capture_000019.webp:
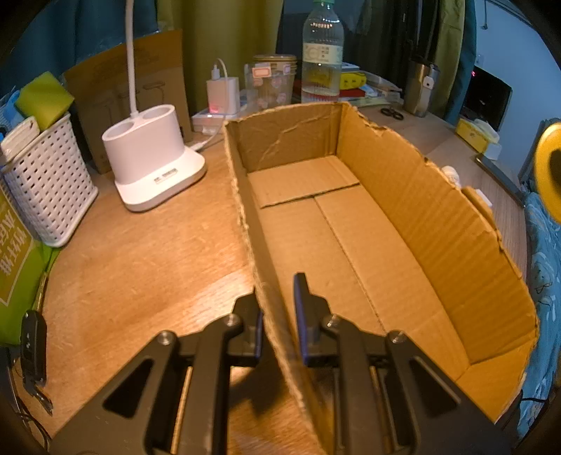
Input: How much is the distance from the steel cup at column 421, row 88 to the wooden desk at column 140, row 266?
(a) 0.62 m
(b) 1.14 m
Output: a
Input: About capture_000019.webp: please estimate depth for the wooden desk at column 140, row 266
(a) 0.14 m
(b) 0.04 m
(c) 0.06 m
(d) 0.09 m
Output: a
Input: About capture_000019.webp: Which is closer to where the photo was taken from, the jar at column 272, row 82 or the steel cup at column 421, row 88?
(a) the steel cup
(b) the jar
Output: b
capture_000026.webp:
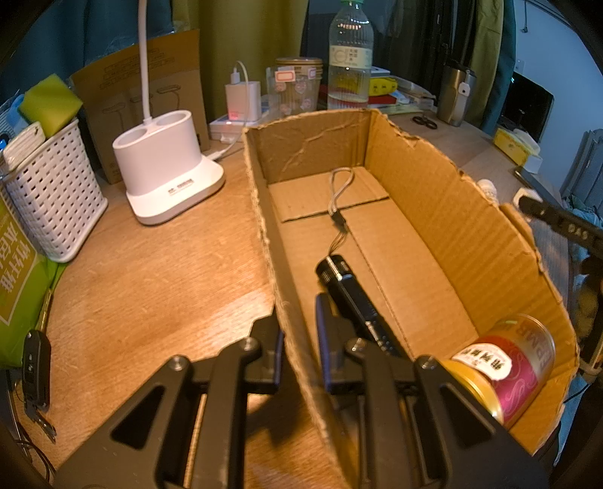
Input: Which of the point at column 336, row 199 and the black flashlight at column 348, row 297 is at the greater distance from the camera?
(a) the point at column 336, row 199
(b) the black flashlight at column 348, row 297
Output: a
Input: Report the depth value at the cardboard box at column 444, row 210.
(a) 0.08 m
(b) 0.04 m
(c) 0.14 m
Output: c
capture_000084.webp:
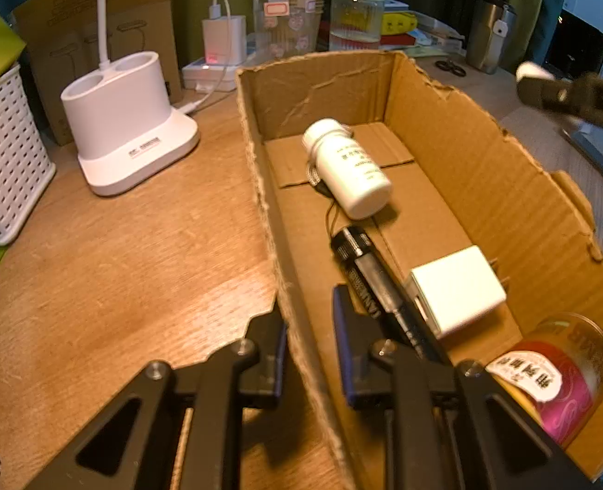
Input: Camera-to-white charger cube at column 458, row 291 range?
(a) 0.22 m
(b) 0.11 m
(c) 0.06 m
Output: b
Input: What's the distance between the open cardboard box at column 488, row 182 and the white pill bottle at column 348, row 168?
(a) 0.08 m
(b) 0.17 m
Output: a
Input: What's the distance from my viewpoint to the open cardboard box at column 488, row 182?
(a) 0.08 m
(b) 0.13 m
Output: b
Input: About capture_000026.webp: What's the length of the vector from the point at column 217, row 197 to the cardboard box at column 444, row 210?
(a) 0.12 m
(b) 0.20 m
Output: b
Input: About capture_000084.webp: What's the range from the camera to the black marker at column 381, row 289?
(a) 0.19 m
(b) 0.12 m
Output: b
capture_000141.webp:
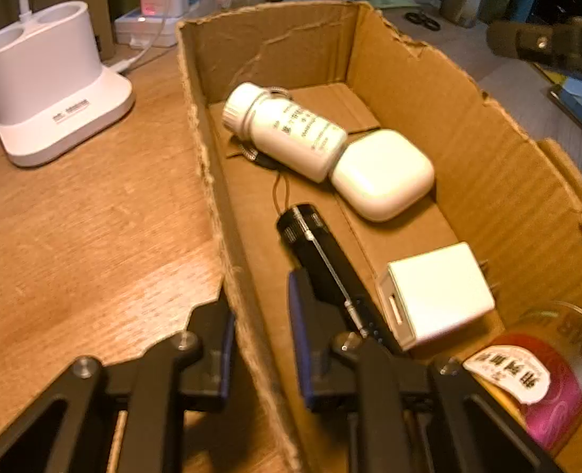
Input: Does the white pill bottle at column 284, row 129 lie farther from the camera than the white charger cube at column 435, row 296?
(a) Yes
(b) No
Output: a
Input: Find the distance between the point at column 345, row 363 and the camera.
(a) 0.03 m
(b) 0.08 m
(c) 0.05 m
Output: b
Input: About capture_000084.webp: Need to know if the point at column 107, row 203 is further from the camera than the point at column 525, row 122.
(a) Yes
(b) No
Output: b
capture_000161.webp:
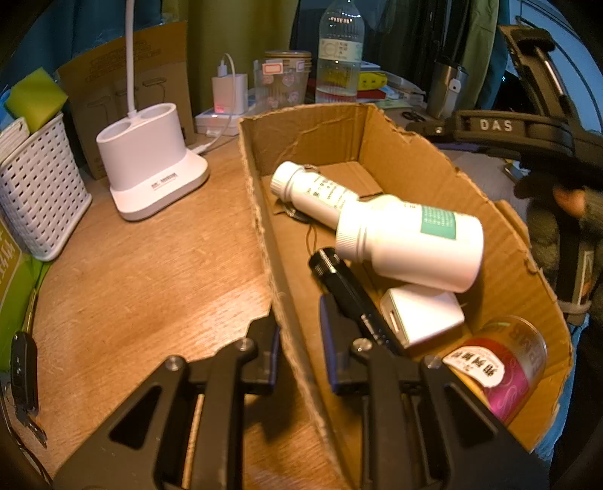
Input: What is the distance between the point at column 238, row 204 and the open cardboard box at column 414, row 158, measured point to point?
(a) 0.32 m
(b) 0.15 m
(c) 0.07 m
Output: b
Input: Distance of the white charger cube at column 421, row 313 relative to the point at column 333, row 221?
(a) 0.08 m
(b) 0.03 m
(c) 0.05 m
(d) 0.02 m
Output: a
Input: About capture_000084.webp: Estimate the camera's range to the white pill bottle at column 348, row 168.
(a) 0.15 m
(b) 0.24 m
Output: a
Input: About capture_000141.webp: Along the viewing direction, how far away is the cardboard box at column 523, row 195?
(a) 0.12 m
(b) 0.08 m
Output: a
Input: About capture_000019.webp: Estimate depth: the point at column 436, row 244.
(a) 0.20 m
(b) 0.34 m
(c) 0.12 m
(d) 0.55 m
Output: c
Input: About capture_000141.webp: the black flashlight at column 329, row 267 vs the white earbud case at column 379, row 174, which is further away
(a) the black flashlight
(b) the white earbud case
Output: b
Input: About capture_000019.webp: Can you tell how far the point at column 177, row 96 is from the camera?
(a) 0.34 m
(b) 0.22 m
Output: b
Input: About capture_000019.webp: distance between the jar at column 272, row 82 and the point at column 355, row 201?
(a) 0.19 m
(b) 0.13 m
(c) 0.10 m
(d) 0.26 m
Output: a
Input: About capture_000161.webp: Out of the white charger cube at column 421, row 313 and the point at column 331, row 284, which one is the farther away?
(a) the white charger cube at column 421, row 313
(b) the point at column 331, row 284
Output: b
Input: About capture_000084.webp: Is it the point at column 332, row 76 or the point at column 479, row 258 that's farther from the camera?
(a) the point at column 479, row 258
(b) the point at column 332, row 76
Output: b
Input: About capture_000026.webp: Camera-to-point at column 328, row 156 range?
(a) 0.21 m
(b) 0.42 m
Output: a
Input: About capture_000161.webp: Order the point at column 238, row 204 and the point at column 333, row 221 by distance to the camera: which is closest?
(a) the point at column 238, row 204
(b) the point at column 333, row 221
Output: b
